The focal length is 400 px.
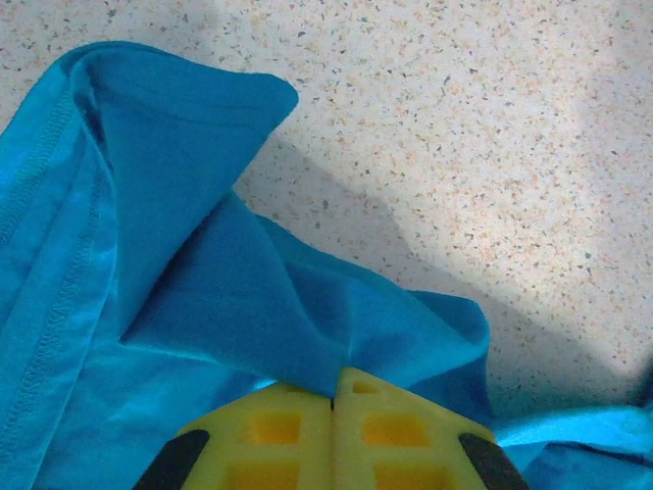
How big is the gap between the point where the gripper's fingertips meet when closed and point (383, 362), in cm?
7.5

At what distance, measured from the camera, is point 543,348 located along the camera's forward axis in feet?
0.77

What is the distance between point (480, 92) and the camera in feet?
0.76

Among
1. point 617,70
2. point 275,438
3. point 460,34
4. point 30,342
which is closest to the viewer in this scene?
point 275,438

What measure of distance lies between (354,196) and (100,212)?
0.12 m

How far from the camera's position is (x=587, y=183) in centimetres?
24.7

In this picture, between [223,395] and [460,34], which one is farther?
[460,34]

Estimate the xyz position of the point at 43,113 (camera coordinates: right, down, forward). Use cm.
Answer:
(-11.9, -5.5, 16.5)

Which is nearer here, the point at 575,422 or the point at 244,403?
the point at 244,403

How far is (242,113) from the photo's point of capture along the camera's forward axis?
0.18 meters

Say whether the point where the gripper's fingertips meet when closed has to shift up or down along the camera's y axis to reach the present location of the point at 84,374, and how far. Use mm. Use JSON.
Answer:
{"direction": "down", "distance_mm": 24}

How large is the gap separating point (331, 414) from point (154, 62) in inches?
6.39

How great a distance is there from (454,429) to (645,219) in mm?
272

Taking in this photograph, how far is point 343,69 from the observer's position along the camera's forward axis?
0.702 feet

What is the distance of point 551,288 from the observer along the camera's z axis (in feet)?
0.78

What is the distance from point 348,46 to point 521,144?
118mm

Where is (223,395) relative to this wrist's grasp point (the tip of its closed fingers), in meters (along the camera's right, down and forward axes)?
(-0.050, 0.038, 0.095)

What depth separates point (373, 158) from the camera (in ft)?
0.71

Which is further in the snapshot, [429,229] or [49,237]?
[429,229]

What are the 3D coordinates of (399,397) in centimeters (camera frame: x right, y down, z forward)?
(1.4, 2.9, 7.4)

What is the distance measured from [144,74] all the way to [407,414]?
0.540ft

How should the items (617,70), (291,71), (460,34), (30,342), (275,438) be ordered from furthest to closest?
(617,70) → (460,34) → (291,71) → (30,342) → (275,438)

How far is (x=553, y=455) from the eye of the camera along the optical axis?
22.4 centimetres

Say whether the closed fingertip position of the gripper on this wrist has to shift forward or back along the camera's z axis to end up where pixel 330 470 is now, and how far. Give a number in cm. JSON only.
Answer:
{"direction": "back", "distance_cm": 3.7}

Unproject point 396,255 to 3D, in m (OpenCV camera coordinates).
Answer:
(0.038, 0.006, 0.217)

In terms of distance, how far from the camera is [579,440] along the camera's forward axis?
0.718 feet

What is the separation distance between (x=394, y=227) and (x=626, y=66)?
0.20m
